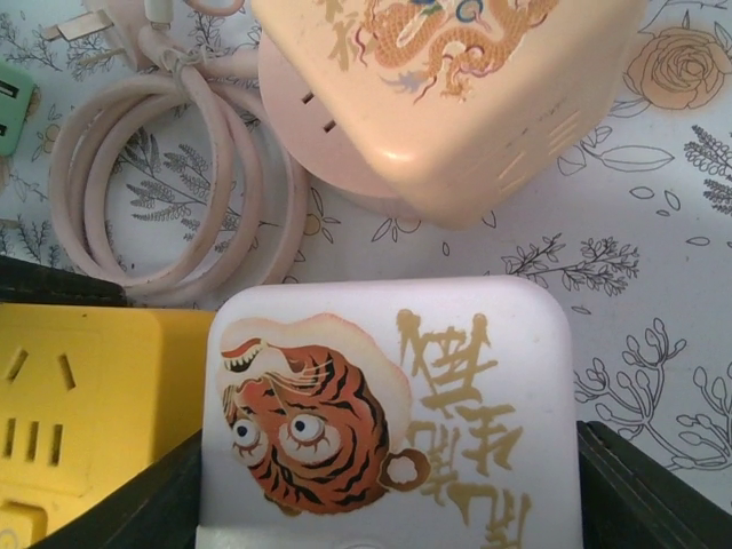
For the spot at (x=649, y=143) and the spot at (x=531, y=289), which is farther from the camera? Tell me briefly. The spot at (x=649, y=143) is further away.
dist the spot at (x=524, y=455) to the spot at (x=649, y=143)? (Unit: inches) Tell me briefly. Looks like 4.8 in.
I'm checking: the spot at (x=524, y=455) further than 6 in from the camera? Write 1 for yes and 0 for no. 0
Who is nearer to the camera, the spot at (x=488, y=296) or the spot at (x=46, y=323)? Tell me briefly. Looks like the spot at (x=488, y=296).
